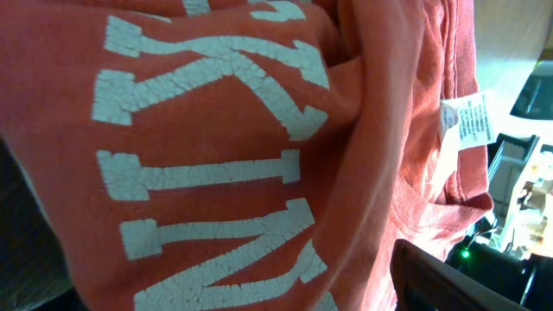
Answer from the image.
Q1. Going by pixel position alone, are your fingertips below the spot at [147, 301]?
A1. no

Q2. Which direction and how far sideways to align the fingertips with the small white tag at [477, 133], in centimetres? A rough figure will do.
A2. right by 11 centimetres

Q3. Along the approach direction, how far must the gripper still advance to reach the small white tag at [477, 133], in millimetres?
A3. 65 millimetres

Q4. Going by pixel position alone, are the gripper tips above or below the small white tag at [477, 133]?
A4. below

